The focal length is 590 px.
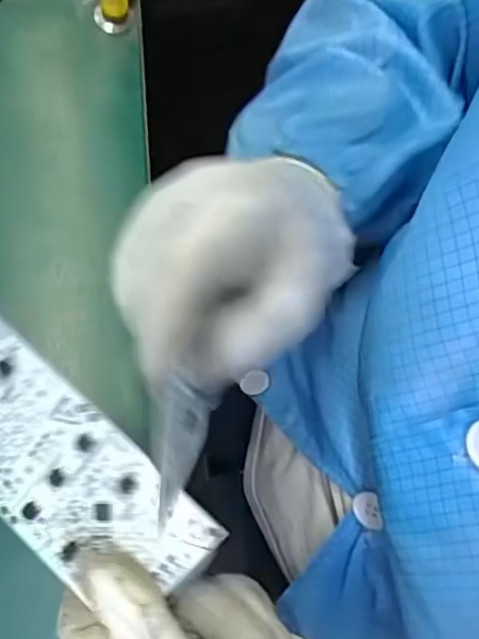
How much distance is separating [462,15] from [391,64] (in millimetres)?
42

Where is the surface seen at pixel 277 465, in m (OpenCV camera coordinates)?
(0.021, 0.099, 0.385)

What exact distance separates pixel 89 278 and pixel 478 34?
0.228m

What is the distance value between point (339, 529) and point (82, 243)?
21.5 cm

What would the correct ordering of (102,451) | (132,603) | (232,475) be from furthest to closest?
(232,475), (102,451), (132,603)

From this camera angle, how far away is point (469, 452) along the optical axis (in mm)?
223

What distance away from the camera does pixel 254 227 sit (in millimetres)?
212

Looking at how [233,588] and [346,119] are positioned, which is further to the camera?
[346,119]

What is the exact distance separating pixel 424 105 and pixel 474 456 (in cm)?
18.2

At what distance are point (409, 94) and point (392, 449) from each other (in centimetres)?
18.0

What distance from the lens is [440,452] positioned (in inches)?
9.10

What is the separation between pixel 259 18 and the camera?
0.666 m

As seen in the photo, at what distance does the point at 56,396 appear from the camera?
0.751ft

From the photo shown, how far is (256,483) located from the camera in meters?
0.400

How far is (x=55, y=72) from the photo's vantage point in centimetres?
35.9

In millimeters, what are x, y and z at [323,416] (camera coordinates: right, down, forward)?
(44, 57, 336)

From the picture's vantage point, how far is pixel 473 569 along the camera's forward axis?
21.1 cm

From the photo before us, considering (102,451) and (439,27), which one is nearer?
(102,451)

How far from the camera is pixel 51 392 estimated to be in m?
0.229

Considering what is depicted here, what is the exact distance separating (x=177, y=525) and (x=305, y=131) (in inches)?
7.40

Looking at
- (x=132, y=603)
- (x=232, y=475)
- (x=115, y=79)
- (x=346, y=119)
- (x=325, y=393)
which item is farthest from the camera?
(x=232, y=475)

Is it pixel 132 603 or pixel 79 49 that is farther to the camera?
pixel 79 49

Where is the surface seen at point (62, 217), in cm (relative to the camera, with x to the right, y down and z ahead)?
(-10.3, -5.6, 32.8)
